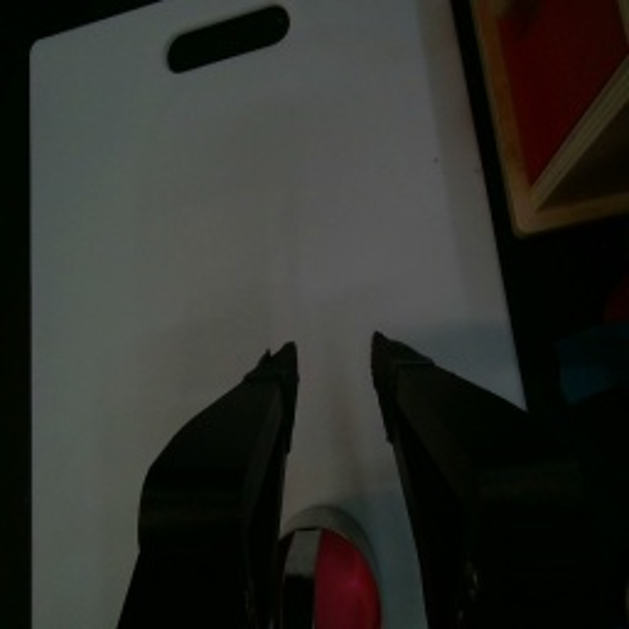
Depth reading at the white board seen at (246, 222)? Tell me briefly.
0.216 meters from the camera.
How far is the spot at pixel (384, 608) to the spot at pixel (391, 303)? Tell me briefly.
~0.111 meters
